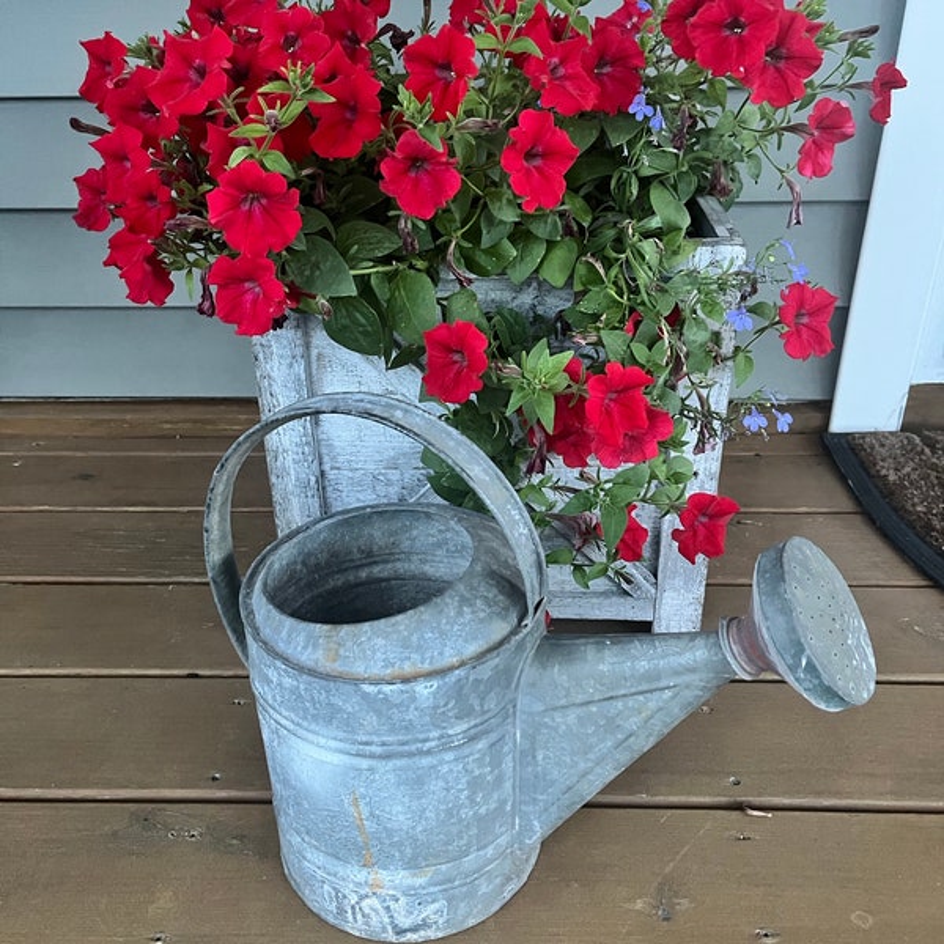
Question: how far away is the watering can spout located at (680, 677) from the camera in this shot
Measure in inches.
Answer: 43.3 in

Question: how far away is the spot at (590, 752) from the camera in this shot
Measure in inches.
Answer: 44.6 in

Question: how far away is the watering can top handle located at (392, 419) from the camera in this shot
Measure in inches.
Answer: 39.9 in

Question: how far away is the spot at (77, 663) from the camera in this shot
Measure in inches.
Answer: 55.8 in

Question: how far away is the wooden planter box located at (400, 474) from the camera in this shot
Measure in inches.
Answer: 54.1 in

